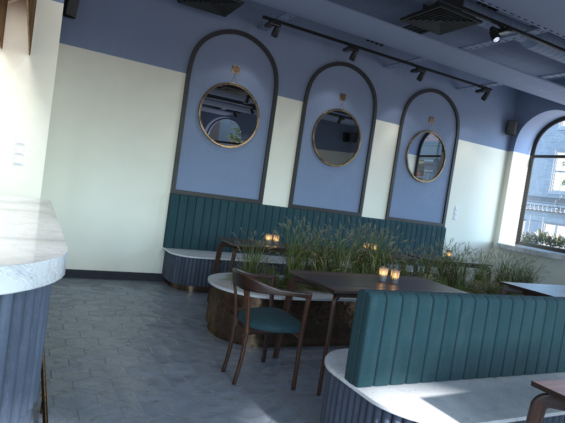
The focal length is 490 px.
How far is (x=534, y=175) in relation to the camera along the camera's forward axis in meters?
9.02

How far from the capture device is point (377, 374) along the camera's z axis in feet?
8.43

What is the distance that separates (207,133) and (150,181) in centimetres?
97

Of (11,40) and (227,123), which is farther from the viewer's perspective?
(227,123)

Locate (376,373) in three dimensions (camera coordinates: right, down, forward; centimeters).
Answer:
(49, 85, 257)

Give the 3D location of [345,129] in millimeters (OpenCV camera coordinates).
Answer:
(939, -1237, 7337)

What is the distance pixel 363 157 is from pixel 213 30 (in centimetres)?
290

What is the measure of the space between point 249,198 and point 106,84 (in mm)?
2314

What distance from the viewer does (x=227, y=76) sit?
253 inches

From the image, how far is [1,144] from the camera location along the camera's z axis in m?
3.99

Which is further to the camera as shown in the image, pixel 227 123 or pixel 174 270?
pixel 227 123

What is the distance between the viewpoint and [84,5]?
559cm

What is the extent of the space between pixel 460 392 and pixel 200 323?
275 centimetres

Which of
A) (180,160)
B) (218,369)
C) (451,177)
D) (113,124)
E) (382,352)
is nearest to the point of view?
(382,352)

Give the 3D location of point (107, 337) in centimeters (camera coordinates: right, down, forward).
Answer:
(-143, 103, 400)

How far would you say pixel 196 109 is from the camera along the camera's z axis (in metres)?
6.30

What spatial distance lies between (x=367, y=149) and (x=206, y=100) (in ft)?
8.75

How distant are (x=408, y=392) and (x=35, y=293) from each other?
6.12ft

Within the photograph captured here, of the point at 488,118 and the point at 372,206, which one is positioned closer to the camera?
the point at 372,206

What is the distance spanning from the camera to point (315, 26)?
22.8ft

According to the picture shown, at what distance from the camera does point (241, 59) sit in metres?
6.50

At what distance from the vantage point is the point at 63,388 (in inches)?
119

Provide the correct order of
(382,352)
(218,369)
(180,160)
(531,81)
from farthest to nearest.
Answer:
(531,81), (180,160), (218,369), (382,352)
